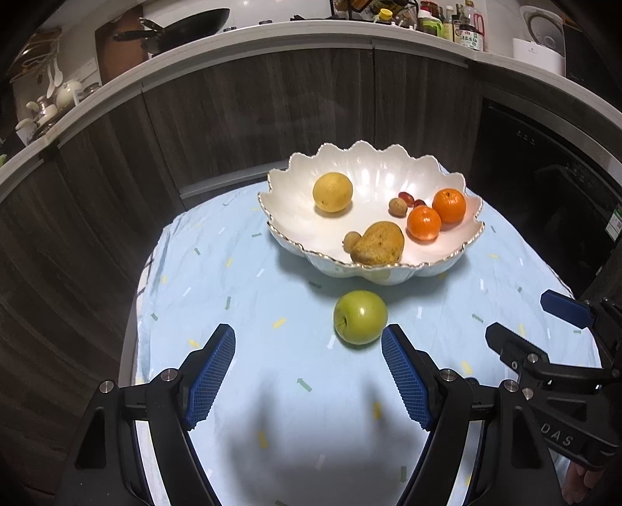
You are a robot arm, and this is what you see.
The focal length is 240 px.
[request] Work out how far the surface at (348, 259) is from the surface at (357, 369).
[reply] About 127 mm
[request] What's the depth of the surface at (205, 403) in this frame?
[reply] About 72 mm
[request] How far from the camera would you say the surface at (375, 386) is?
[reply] About 181 mm
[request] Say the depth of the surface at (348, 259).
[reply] About 274 mm
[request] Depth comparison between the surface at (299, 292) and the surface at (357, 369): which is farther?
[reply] The surface at (299, 292)
